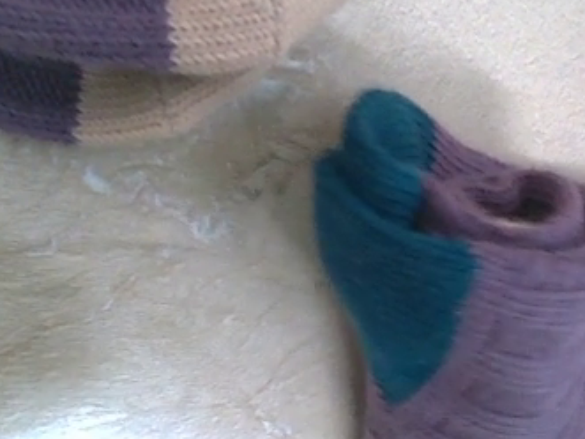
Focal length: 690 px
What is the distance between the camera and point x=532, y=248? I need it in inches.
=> Its depth is about 4.4in.
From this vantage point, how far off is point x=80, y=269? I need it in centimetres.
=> Looks like 11.7cm.
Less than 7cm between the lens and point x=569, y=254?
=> no
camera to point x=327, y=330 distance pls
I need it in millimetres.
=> Approximately 141mm.
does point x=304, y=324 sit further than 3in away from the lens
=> yes
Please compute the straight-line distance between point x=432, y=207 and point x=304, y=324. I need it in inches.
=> ~1.5in
